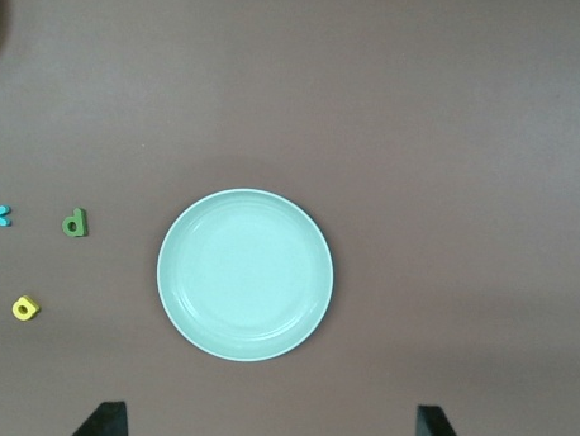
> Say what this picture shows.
A round mint-green plate sits on a plain brownish-grey surface, with a few small colourful letter-shaped pieces to its left and two dark gripper tips at the bottom edge.
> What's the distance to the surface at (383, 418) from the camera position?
About 58.7 cm.
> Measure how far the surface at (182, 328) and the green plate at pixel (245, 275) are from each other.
About 9.4 cm.
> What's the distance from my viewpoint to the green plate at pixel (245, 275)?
About 57.3 cm.
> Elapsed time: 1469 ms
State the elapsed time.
The elapsed time is 1469 ms.
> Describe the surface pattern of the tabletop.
Plain, with no bold pattern
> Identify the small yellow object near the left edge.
It is a small letter-shaped piece with a hole in it, resembling an "a".
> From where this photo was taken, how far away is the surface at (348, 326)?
About 57.8 cm.
